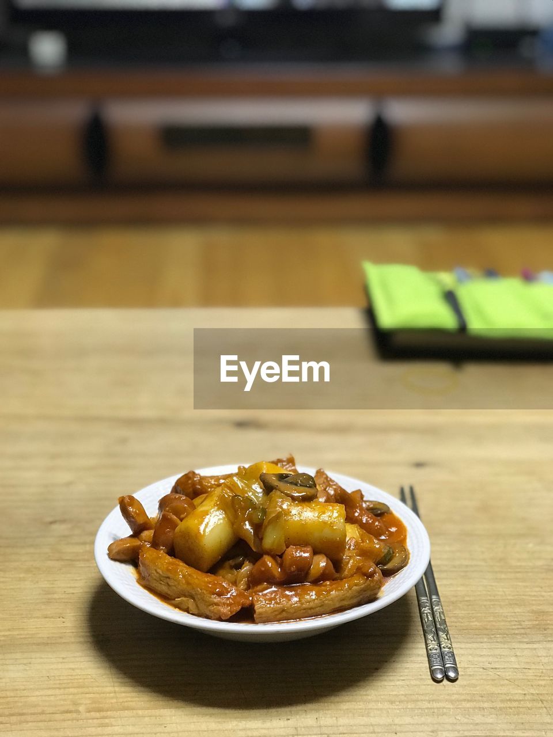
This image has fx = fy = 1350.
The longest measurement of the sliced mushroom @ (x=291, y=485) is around 3 cm.
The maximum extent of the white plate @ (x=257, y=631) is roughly 19 cm.
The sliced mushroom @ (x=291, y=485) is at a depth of 79 cm.
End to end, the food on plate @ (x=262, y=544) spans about 17 cm.
